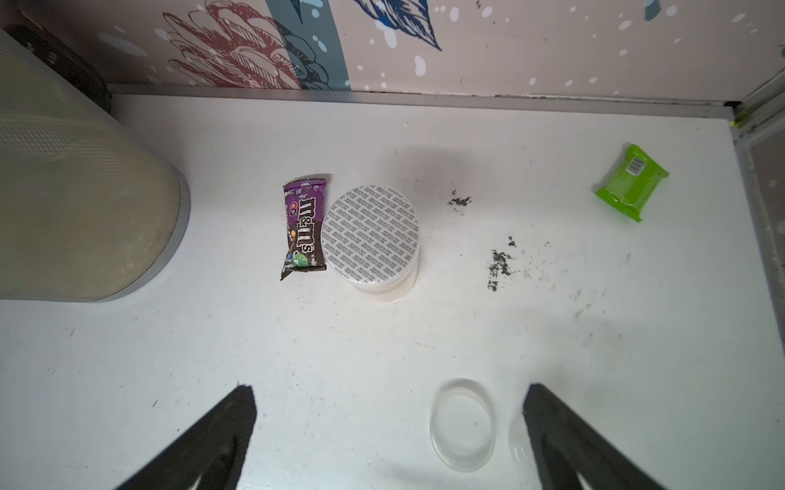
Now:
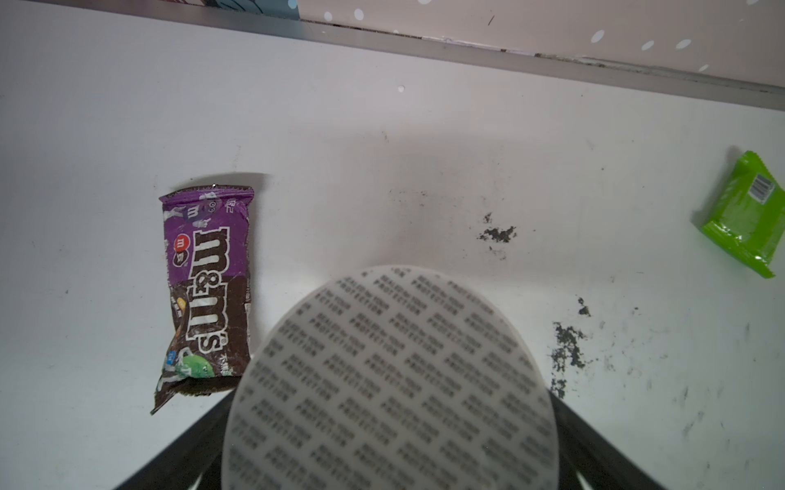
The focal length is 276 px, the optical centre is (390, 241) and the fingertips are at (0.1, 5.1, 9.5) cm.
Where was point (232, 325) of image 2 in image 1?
[316, 242]
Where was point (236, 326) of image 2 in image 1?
[317, 242]
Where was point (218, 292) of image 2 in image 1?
[310, 226]
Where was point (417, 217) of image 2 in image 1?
[412, 193]
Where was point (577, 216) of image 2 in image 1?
[511, 190]
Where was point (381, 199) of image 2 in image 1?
[392, 184]
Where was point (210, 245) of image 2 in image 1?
[306, 205]
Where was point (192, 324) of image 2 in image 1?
[299, 239]
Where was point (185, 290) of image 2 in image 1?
[295, 225]
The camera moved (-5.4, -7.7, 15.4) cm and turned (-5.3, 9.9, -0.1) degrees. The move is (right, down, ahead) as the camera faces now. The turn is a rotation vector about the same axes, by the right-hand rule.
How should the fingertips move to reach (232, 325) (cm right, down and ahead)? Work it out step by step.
Same point in image 1: (316, 242)
Lens distortion: small
Corrected for the turn = (316, 242) rotated by (5.3, -9.9, 0.1) degrees = (261, 215)
Shift in y = 215 - 325 = -110 px
Pixels from centre = 215 - 241 = -26 px
Depth = (focal length · move down - pixels from centre · move ahead) / shift = (276 · (-7.7) - (-26) · 15.4) / (-110) = (-2125.2 - (-400.4)) / (-110) = -1724.8 / (-110) = 15.7 cm
Right of the camera ≈ -9.0 cm
Down from the camera ≈ 4.5 cm
Offset = (right, down, depth) - fingertips = (-9.0, 4.5, 15.7) - (0.1, 5.1, 9.5) = (-9.1, -0.6, 6.2) cm
Would the fingertips close on that exact spot? no
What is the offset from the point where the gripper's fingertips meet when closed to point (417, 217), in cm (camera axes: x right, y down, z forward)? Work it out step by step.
Same point in image 1: (412, 193)
Lens distortion: small
Corrected for the turn = (412, 193) rotated by (5.3, -9.9, 0.1) degrees = (364, 166)
Shift in x = 364 - 417 = -53 px
Pixels from centre = 364 - 390 = -26 px
Depth = (focal length · move right - pixels from centre · move ahead) / shift = (276 · (-5.4) - (-26) · 15.4) / (-53) = (-1490.4 - (-400.4)) / (-53) = -1090 / (-53) = 20.6 cm
Right of the camera = (x - centre x) · depth / focal length = (417 - 390) · 20.6 / 276 = 2.0 cm
Down from the camera = (y - centre y) · depth / focal length = (217 - 241) · 20.6 / 276 = -1.8 cm
Offset = (right, down, depth) - fingertips = (2.0, -1.8, 20.6) - (0.1, 5.1, 9.5) = (1.9, -6.9, 11.1) cm
Would the fingertips close on that exact spot? no
